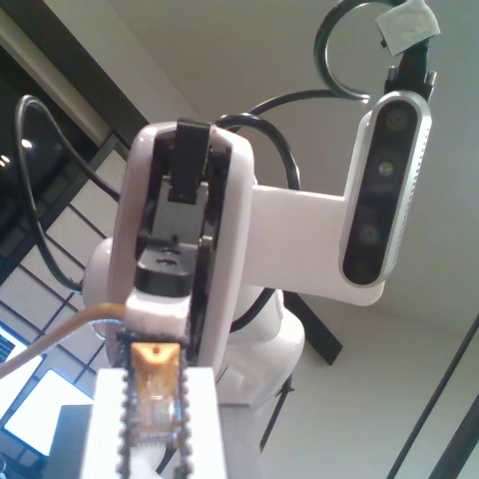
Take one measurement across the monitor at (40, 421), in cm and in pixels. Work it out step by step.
Physical size ≈ 28.1 cm
Edges: (24, 442), (71, 384)
Size in the image = sqrt((71 - 24)^2 + (442 - 384)^2) = 75 px
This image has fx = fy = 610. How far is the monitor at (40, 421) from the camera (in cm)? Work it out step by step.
Depth = focal length * physical size / size in the image = 610 * 28.1 / 75 = 228.5 cm
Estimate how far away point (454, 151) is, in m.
2.19
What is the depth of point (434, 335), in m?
3.16
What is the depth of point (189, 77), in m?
2.89
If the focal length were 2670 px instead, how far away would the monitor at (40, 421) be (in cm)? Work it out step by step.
Depth = focal length * physical size / size in the image = 2670 * 28.1 / 75 = 1000.4 cm
